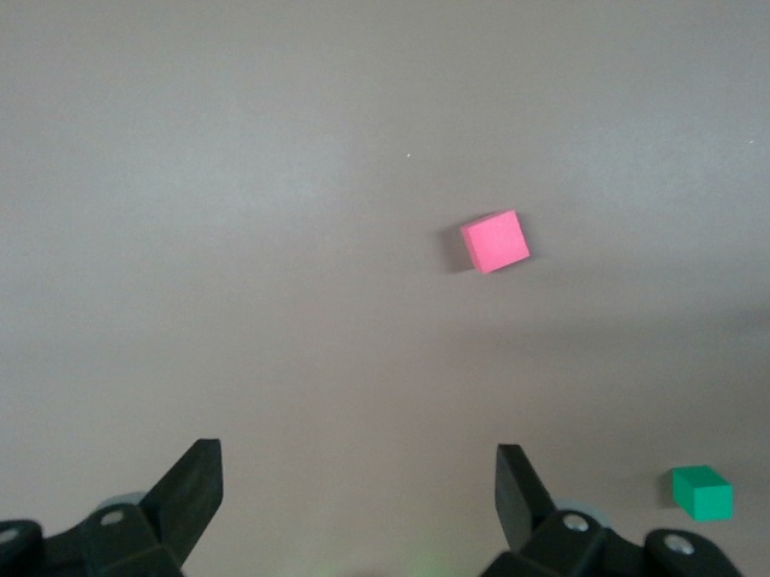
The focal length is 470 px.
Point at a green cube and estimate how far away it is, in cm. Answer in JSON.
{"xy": [702, 493], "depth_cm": 61.1}
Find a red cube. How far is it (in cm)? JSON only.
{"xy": [496, 241], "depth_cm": 55.5}
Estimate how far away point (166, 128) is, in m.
0.60
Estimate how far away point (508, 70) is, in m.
0.58
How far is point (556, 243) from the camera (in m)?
0.61
